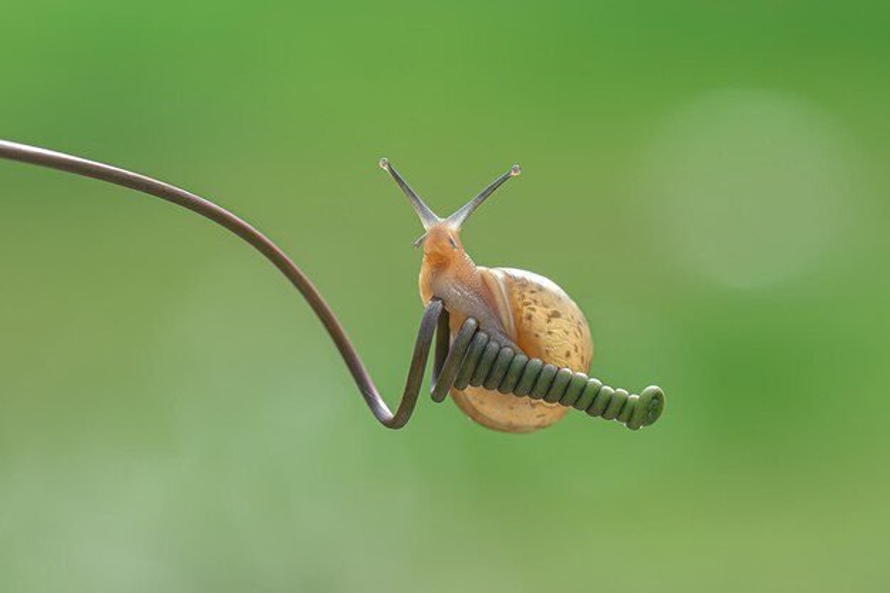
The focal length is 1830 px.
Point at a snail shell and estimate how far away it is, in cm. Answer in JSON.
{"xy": [536, 339], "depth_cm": 17.6}
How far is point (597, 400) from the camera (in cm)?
16.3
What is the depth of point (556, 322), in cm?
17.7
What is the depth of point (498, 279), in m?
0.179
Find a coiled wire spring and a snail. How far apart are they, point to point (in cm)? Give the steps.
Coiled wire spring: pixel (532, 377), depth ≈ 16.4 cm
Snail: pixel (499, 312), depth ≈ 17.6 cm
Gap across the image ≈ 0.6 cm
Depth gap = 17.6 - 16.4 = 1.2 cm
Distance = √(gap across the image² + depth gap²) = √(0.6² + 1.2²) = 1.3 cm
